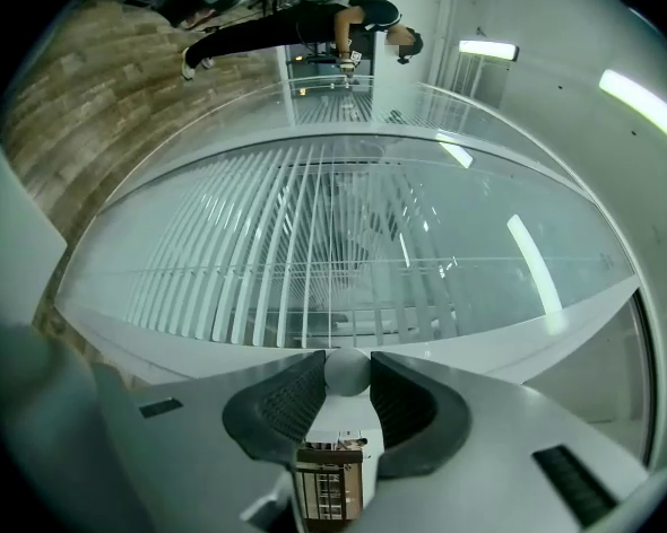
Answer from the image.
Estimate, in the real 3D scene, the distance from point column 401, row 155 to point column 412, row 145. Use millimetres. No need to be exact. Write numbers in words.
fifty-six millimetres
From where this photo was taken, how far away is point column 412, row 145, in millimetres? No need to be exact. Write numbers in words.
two hundred eighty-four millimetres
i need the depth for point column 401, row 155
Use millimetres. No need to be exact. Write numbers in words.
two hundred sixty-nine millimetres
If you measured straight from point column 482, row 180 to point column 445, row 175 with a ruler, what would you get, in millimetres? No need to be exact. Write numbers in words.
eighty-one millimetres
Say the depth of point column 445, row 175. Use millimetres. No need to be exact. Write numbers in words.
two hundred thirty-eight millimetres
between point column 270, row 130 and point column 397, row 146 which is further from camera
point column 270, row 130
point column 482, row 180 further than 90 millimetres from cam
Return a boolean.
true
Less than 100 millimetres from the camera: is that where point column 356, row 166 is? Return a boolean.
false
